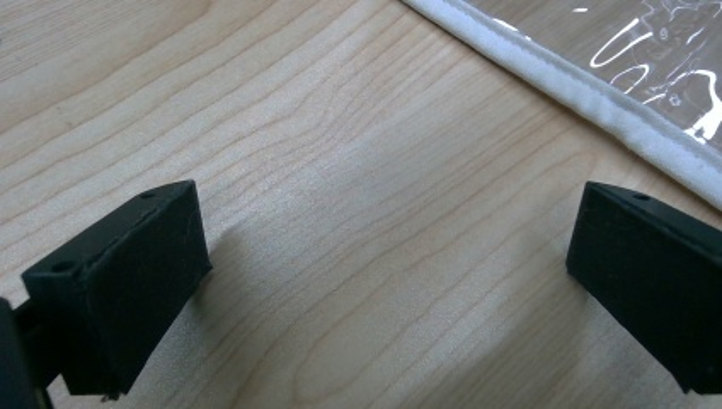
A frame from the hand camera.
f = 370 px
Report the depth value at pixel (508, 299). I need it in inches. 3.6
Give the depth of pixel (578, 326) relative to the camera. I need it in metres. 0.089
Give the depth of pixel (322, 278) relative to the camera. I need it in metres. 0.093
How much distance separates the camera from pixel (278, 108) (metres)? 0.112
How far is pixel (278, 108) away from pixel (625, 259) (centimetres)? 9.5
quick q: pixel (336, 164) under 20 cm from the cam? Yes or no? yes
